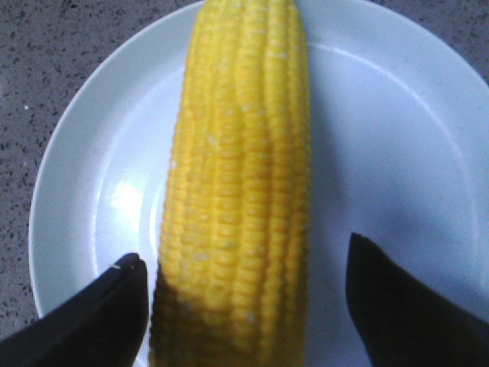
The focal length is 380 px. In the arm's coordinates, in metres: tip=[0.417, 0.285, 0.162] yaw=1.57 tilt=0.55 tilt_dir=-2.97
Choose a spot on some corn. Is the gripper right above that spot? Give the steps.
Corn: pixel (230, 303)
Where the gripper would land: (251, 277)
Gap right in the image ≈ -0.005 m
Gap up in the image ≈ -0.006 m
Image right, in the arm's axes = (cos(yaw), sin(yaw)) = (cos(1.57), sin(1.57)) = (0.001, 1.000)
Image up, in the arm's axes = (-sin(yaw), cos(yaw)) = (-1.000, 0.001)
Move = gap right · image right + gap up · image up = -0.005 · (0.001, 1.000) + (-0.006) · (-1.000, 0.001) = (0.006, -0.005) m
Goal = tip + move = (0.417, 0.285) + (0.006, -0.005) = (0.423, 0.280) m
Length of the move = √(0.006² + (-0.005)²) = 0.008 m
Lined up (within 0.02 m)? 0.008 < 0.02, so yes
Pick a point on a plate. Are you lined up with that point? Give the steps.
Plate: pixel (401, 105)
Where the gripper would land: (251, 277)
Gap right in the image ≈ 0.058 m
Gap up in the image ≈ 0.064 m
Image right, in the arm's axes = (cos(yaw), sin(yaw)) = (cos(1.57), sin(1.57)) = (0.001, 1.000)
Image up, in the arm's axes = (-sin(yaw), cos(yaw)) = (-1.000, 0.001)
Move = gap right · image right + gap up · image up = 0.058 · (0.001, 1.000) + 0.064 · (-1.000, 0.001) = (-0.064, 0.058) m
Goal = tip + move = (0.417, 0.285) + (-0.064, 0.058) = (0.353, 0.343) m
Length of the move = √((-0.064)² + 0.058²) = 0.086 m
Lined up (within 0.02 m)? 0.086 ≥ 0.02, so no
